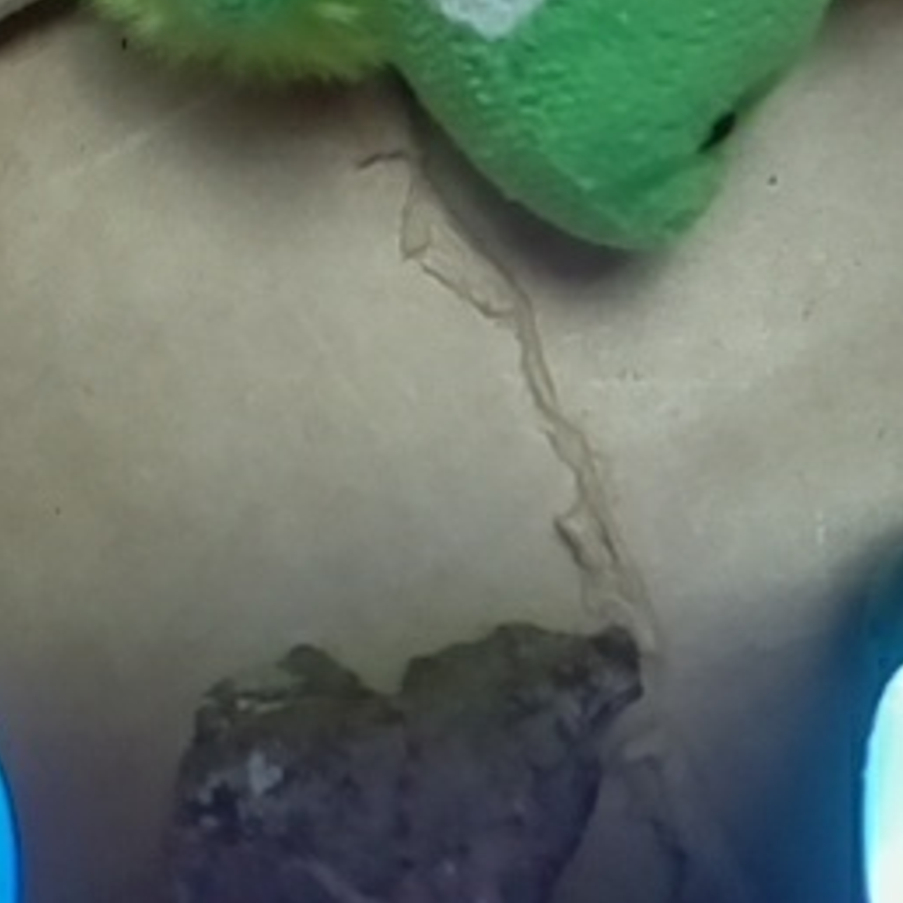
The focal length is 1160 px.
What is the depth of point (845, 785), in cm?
9.2
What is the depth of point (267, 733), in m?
0.077
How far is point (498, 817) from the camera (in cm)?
7.2
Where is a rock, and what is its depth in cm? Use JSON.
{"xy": [372, 845], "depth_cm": 6.9}
